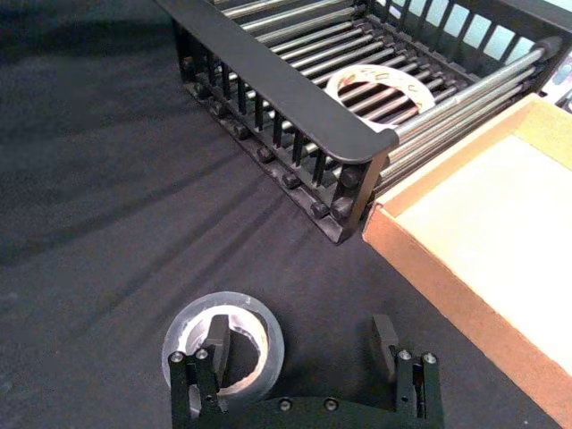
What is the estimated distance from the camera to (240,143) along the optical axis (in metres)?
0.280

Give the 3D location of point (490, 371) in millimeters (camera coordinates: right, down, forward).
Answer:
(113, 85, 195)

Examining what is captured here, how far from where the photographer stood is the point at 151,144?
279mm

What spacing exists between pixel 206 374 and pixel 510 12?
1.156 feet

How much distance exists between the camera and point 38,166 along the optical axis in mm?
259

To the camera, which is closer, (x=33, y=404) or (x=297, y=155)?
(x=33, y=404)

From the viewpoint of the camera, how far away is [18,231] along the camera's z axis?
22.7cm

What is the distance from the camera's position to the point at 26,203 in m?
0.240

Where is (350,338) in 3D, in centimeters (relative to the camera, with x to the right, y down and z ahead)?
(3.6, 6.8, 20.1)

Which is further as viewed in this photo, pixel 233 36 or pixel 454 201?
pixel 454 201

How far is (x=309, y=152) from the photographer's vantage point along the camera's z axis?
263 mm

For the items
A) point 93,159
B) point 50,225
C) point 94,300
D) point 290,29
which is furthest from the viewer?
point 290,29

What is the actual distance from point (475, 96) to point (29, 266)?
0.301m

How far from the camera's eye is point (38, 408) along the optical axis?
0.171 m

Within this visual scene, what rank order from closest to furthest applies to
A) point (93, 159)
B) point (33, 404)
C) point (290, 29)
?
point (33, 404) → point (93, 159) → point (290, 29)

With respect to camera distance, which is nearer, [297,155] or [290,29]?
[297,155]

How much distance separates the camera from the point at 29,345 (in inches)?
7.39

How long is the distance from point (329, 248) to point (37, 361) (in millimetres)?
176

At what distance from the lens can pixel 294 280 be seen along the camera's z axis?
0.721 feet

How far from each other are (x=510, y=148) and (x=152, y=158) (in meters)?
0.303

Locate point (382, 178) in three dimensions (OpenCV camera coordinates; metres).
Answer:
(0.056, -0.025, 0.211)

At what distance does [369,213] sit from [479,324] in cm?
9.2

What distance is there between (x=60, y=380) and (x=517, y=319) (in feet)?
0.858
